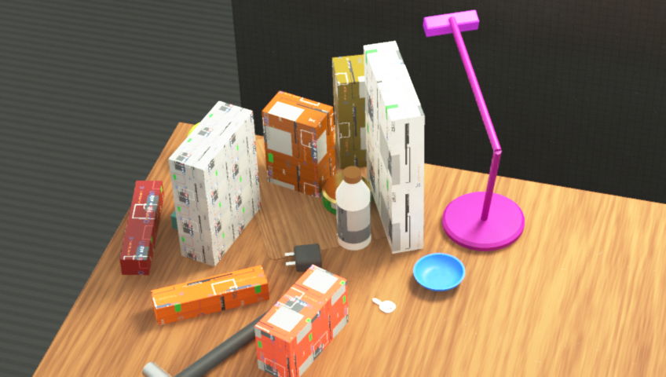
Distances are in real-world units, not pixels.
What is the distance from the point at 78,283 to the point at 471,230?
1200 mm

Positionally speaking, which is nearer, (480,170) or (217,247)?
(217,247)

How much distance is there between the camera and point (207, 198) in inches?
98.60

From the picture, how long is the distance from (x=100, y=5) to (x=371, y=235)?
1.892 m

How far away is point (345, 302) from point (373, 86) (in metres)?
0.354

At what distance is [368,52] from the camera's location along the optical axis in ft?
8.372

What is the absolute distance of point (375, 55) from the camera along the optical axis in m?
2.545

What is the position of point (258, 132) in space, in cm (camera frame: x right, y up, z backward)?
(-15.7, 11.9, -331.4)

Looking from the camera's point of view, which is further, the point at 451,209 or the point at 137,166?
the point at 137,166

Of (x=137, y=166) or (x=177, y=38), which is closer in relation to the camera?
(x=137, y=166)

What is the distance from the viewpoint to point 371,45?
100.95 inches

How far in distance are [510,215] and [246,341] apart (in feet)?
1.687

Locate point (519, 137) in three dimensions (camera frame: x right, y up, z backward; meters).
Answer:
(0.371, 0.102, -3.115)

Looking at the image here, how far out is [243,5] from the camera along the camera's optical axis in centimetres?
310.0

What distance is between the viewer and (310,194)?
8.940 ft

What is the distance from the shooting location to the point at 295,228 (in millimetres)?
2666

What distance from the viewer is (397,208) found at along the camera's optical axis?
254.7 centimetres
